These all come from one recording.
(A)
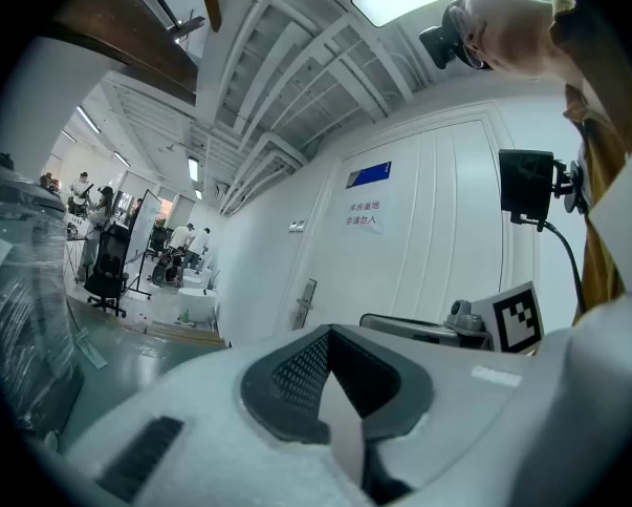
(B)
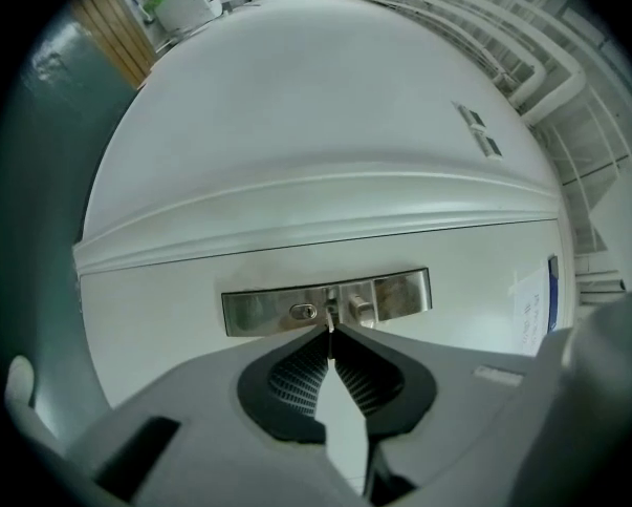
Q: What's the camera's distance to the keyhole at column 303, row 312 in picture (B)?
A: 0.22 m
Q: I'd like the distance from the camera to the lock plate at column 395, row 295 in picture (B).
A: 0.21 m
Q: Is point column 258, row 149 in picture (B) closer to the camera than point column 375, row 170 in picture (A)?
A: yes
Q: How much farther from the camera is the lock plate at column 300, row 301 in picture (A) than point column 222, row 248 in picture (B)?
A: 0.67 m
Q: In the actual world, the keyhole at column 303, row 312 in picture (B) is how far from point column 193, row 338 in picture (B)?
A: 0.21 m
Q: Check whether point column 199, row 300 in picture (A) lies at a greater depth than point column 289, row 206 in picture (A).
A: yes
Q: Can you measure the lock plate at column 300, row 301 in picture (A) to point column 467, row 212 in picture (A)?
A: 0.89 m
